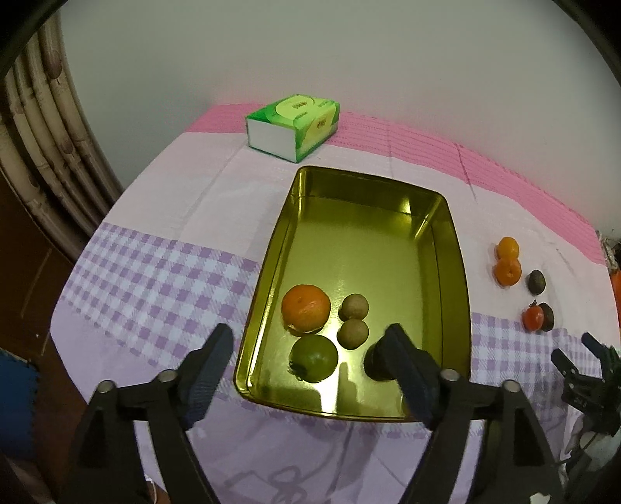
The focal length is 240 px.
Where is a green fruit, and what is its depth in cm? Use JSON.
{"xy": [313, 358], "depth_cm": 16.2}
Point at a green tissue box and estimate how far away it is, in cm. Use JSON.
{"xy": [293, 126], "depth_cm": 28.0}
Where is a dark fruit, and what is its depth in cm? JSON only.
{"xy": [372, 366], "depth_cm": 18.6}
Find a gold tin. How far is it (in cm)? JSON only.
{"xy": [388, 240], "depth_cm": 25.8}
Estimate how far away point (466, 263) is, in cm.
24.9
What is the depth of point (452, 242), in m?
0.212
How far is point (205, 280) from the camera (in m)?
0.222
